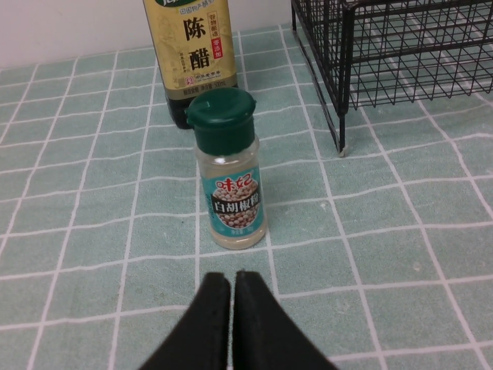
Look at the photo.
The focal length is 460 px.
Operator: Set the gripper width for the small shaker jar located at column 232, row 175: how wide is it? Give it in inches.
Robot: 1.4 in
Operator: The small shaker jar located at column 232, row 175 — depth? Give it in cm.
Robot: 26.8 cm
